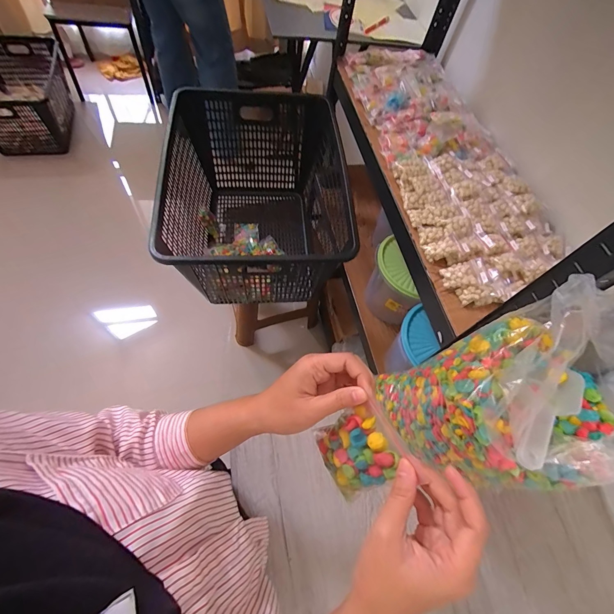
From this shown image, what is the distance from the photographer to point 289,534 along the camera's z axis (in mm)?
457

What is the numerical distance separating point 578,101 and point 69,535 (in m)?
1.22

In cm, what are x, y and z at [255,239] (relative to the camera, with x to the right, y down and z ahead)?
(-15.5, -20.5, 97.7)

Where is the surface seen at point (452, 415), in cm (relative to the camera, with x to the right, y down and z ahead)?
(15.1, 11.3, 33.4)

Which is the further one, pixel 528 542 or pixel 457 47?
pixel 457 47

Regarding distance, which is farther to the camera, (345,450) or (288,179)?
(288,179)

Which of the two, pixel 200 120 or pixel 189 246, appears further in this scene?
pixel 200 120

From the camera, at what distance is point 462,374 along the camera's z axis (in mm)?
334

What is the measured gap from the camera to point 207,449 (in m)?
0.31

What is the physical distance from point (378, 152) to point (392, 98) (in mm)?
183

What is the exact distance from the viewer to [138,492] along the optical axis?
240 mm

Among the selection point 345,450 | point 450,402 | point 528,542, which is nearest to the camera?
point 345,450

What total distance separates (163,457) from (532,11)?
1221mm

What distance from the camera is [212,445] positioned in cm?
30.4

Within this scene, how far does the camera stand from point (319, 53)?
2.18 meters

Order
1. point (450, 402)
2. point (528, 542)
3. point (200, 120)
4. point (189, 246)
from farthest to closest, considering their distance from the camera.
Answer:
point (200, 120) → point (189, 246) → point (528, 542) → point (450, 402)

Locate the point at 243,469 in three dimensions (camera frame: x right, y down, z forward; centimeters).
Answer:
(-9.4, 24.3, 48.2)

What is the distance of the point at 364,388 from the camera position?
26.7 cm

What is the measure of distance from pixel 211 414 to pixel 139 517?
4.02 inches

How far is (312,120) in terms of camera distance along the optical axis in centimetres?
103.1

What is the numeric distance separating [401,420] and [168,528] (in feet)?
1.06

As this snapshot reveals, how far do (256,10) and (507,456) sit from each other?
110.91 inches

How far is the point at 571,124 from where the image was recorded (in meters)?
0.83
